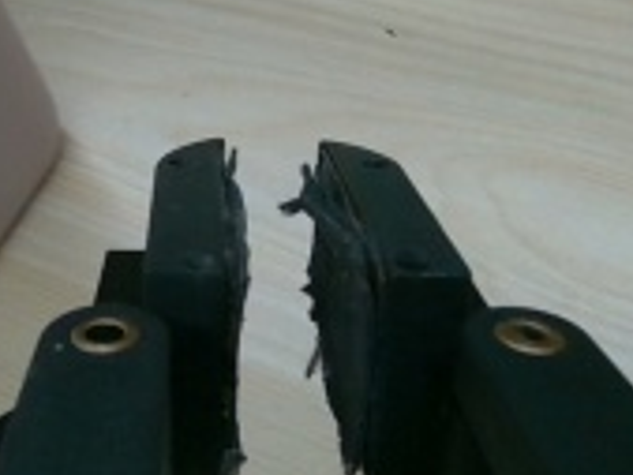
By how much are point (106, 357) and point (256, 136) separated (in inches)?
6.72

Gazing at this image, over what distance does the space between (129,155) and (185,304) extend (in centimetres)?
16.6

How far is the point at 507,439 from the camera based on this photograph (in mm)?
65

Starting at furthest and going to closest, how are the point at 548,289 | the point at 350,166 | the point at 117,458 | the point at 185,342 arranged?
the point at 548,289
the point at 350,166
the point at 185,342
the point at 117,458

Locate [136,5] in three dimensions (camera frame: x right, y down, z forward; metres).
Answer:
(-0.060, -0.078, 0.263)

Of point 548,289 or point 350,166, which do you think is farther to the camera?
point 548,289

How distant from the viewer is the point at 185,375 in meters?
0.08

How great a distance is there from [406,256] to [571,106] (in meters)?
0.17

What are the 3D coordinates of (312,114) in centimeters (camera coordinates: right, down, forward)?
(-0.2, -3.6, 23.6)

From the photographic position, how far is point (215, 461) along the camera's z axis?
0.08m

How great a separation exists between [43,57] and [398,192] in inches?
7.78

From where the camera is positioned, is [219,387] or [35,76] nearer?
[219,387]

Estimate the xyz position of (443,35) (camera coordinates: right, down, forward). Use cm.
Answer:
(3.7, -6.0, 24.5)

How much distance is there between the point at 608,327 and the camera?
200 mm

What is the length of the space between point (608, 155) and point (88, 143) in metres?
0.14

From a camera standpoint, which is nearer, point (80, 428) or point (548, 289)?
point (80, 428)

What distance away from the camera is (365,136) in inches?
9.07

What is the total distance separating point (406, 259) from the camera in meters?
0.08

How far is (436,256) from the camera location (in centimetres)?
8.0

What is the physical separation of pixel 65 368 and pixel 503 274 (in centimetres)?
15.7

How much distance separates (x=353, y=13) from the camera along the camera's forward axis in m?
0.25

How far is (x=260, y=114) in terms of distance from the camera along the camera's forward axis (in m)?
0.24

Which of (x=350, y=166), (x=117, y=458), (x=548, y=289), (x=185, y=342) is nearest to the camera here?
(x=117, y=458)
